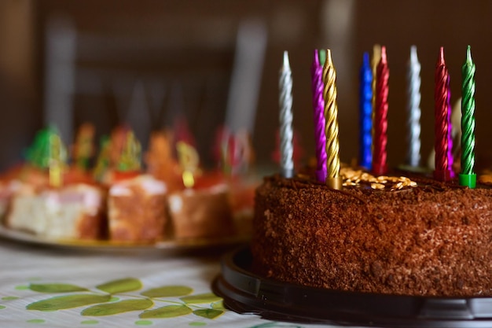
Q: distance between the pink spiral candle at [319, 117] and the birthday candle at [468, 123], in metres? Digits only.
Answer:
0.076
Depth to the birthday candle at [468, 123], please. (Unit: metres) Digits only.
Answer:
0.477
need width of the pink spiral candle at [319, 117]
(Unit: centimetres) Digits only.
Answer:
0.6
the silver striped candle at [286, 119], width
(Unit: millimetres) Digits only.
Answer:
7
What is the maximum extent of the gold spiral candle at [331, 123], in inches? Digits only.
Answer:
2.6
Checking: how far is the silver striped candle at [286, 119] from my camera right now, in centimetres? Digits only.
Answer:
53.0
